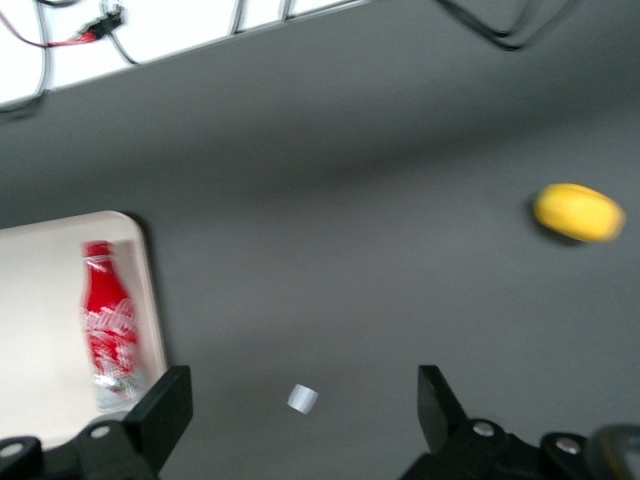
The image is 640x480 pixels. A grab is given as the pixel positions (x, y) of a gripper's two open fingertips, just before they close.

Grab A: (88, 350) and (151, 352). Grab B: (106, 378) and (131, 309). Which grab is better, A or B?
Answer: A

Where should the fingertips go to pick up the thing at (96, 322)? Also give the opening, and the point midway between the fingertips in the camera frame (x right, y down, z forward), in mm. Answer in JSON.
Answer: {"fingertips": [[83, 347], [154, 340]], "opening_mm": 88, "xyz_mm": [-244, 123, 454]}

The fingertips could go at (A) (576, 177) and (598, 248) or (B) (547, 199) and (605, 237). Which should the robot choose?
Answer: A

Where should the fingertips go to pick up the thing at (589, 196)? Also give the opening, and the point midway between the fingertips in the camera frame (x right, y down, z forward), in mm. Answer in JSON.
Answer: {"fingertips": [[552, 241], [584, 184]], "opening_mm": 72, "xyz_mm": [273, -31, 427]}

